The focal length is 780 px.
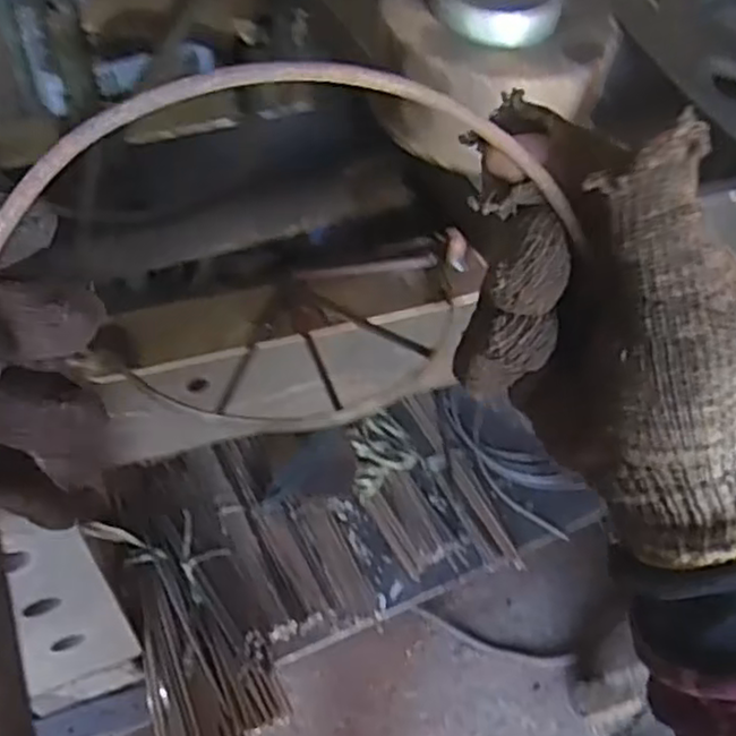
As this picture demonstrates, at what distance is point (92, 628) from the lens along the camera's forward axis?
0.707 metres

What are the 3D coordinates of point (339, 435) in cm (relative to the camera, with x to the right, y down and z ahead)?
(-4.0, 9.4, 109.6)

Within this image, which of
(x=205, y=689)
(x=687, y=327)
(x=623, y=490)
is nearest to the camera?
(x=687, y=327)

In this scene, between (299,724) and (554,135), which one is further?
(299,724)

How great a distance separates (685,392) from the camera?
0.233 meters

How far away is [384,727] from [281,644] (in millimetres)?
506

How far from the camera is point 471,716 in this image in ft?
4.246

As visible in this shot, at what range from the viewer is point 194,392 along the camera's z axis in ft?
1.972

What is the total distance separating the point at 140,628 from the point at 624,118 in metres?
0.794

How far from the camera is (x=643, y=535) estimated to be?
0.280m

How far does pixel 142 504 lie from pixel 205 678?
242 millimetres

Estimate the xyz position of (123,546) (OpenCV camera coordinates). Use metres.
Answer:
(-0.298, 0.217, 0.964)

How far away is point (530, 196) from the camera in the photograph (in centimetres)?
25.8

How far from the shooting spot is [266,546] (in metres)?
0.987

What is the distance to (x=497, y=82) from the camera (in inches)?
19.50

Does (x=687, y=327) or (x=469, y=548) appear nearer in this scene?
(x=687, y=327)

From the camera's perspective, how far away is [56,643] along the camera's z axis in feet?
2.298

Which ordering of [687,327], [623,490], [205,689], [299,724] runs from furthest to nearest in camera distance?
1. [299,724]
2. [205,689]
3. [623,490]
4. [687,327]

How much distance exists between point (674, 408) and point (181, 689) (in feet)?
2.662

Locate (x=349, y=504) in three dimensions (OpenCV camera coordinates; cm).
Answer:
(-2.5, 18.4, 106.2)

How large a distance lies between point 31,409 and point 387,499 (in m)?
0.840

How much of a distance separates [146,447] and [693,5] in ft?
2.188

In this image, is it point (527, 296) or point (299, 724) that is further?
point (299, 724)
